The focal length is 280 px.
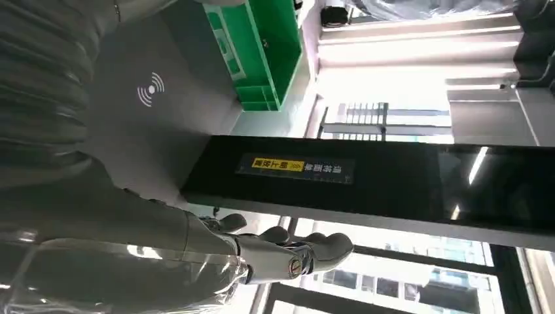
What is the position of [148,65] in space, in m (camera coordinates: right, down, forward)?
(-0.211, -0.153, 0.460)

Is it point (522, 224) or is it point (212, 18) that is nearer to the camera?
point (522, 224)

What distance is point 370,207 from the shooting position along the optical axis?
42.9 centimetres

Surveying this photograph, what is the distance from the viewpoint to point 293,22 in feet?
2.729

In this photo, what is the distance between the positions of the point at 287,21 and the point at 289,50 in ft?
0.284

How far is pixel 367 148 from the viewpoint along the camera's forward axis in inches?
19.45

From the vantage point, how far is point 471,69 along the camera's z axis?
304.7cm

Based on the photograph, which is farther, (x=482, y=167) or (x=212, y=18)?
(x=212, y=18)

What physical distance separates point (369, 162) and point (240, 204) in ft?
0.768

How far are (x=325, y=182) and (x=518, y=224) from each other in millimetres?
263

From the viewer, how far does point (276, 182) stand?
1.639 ft

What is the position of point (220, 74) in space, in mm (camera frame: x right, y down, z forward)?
(-133, -196, 658)

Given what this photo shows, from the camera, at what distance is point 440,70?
321.9 centimetres

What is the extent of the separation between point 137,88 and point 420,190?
0.462 metres

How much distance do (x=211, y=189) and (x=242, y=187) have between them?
6.0cm

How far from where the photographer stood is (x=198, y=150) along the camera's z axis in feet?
1.897

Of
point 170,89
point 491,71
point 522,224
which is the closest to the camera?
point 522,224

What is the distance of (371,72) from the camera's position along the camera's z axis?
12.168 feet

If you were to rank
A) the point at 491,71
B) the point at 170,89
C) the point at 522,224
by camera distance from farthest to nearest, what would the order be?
1. the point at 491,71
2. the point at 170,89
3. the point at 522,224

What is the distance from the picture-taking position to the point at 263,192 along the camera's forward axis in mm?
493

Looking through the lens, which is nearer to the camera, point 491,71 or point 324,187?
point 324,187

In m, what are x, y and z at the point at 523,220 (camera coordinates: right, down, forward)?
(0.324, 0.082, 0.370)

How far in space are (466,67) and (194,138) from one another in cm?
349.4
